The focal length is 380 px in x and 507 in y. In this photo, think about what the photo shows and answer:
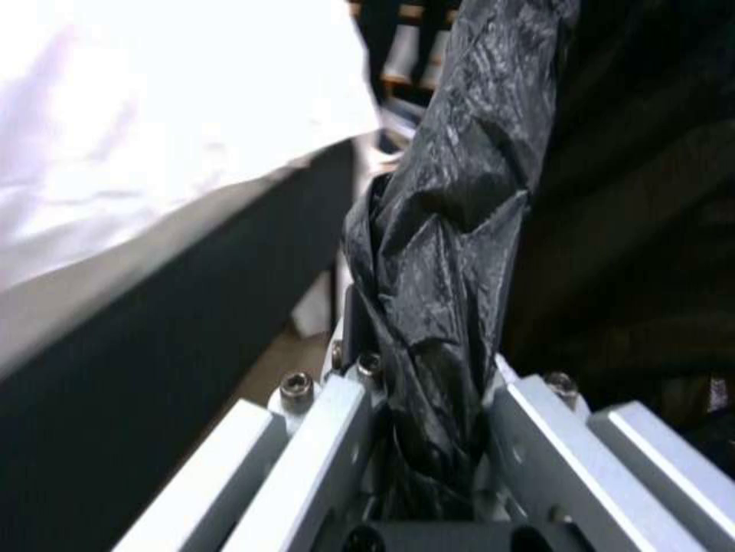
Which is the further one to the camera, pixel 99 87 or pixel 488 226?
pixel 99 87

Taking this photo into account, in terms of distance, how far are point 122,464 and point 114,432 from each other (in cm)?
2.9

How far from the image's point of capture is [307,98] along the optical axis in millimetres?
499

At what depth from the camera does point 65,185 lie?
0.795 feet

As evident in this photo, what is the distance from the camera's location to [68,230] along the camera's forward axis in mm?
247

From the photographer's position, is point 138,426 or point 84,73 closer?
point 84,73

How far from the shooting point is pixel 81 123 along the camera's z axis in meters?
0.25

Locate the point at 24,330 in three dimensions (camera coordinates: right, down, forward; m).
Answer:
(-0.237, 0.030, 0.253)

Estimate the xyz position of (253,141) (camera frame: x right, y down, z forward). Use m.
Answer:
(-0.125, -0.107, 0.406)

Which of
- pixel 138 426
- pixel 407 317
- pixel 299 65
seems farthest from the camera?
pixel 299 65

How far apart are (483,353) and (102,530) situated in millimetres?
380

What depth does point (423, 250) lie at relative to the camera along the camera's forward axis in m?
0.10

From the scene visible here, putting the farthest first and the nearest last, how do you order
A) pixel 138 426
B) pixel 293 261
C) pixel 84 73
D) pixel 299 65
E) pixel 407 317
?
pixel 293 261
pixel 299 65
pixel 138 426
pixel 84 73
pixel 407 317

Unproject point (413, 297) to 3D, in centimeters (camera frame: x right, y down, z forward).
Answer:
(1.2, 0.5, 9.8)

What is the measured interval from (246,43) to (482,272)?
0.38m

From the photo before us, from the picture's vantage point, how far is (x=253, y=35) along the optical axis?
0.40 metres

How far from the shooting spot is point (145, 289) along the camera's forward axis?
33.9 centimetres

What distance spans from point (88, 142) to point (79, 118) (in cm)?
1.3

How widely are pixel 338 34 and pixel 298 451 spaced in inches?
22.12

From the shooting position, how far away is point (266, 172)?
17.09 inches

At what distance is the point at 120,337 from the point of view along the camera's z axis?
12.72 inches

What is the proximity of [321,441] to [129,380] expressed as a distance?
1.107 feet

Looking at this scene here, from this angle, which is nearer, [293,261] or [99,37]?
[99,37]
